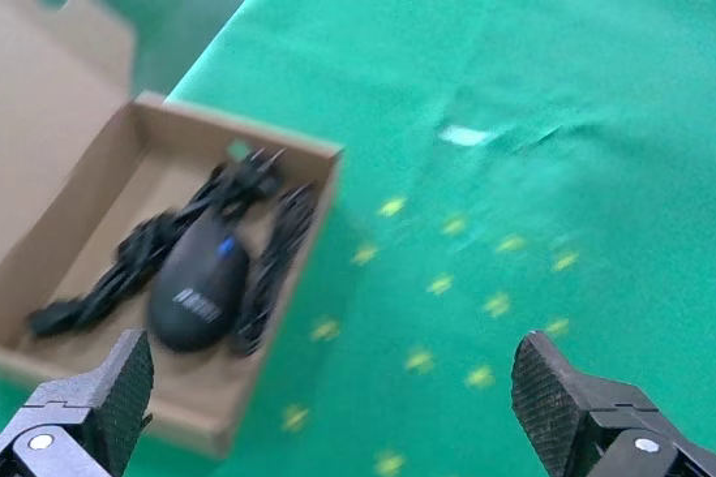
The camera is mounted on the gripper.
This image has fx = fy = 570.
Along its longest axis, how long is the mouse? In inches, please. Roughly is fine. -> Around 4 inches, longest side.
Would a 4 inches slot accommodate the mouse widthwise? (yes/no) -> yes
